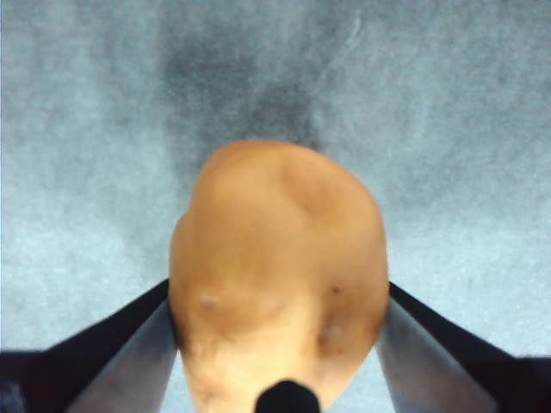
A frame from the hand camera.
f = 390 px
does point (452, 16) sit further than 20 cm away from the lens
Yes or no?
no
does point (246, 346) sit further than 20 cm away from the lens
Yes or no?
no
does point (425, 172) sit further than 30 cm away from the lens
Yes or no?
no
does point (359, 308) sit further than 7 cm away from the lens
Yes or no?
yes
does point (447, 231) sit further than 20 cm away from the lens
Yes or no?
no
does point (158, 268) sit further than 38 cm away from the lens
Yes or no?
no
